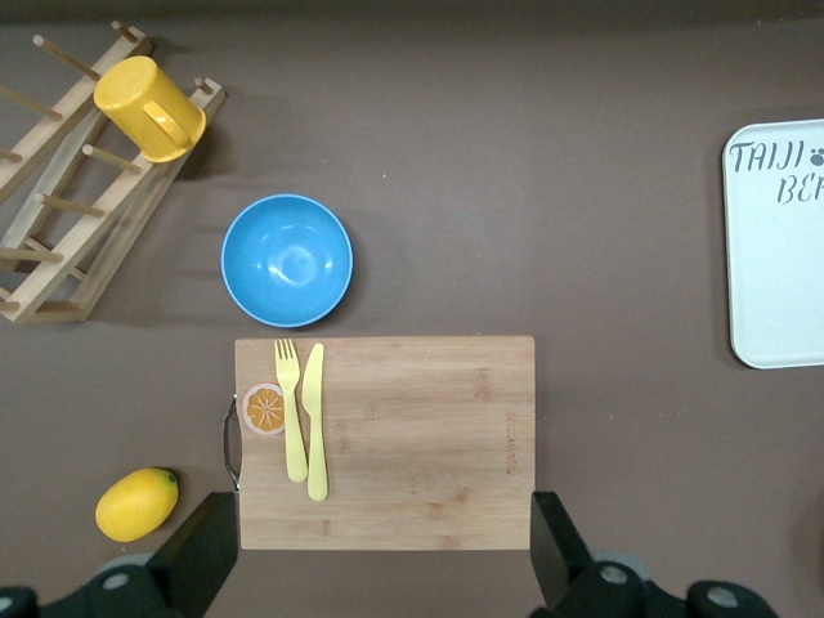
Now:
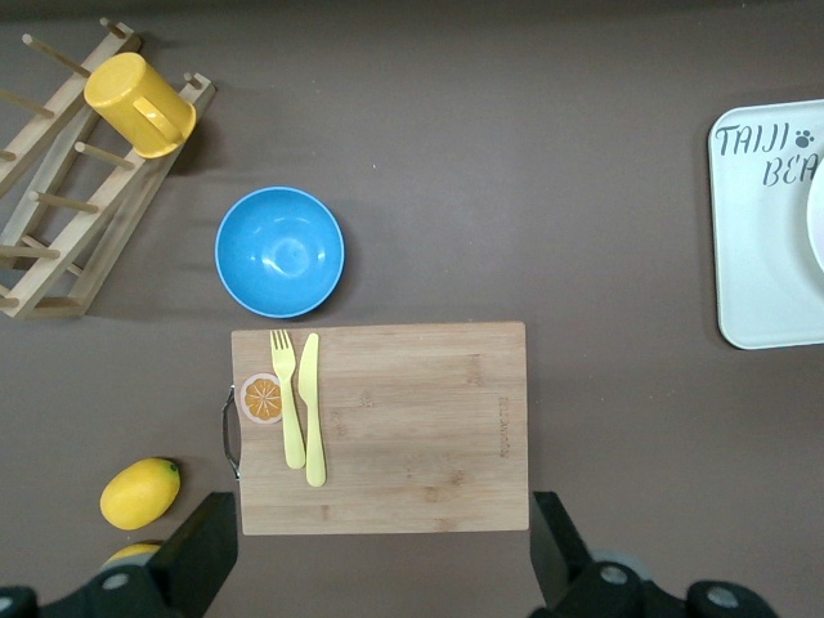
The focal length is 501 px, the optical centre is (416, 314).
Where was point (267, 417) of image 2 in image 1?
[269, 428]
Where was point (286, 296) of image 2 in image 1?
[292, 305]
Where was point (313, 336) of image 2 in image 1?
[318, 346]
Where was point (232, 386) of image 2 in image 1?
[234, 396]
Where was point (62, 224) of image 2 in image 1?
[66, 228]
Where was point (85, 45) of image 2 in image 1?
[95, 48]
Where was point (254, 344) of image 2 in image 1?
[258, 353]
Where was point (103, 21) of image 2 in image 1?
[115, 24]
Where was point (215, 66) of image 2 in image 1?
[226, 72]
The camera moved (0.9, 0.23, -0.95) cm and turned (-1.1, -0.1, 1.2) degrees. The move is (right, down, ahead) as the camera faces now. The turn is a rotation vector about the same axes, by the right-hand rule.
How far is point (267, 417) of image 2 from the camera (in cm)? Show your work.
In image 1: (269, 428)
Lens distortion: small
Without the rotation = (269, 428) rotated by (1.1, 0.1, -1.2) degrees = (273, 421)
Disparity in x = 273 − 267 = 6 px, too small to triangulate
Estimated depth ≈ 56.1 cm
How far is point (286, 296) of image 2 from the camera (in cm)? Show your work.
In image 1: (292, 305)
Lens distortion: small
Without the rotation = (292, 305) rotated by (1.1, 0.1, -1.2) degrees = (293, 298)
Disparity in x = 293 − 286 = 7 px, too small to triangulate
Estimated depth ≈ 54.4 cm
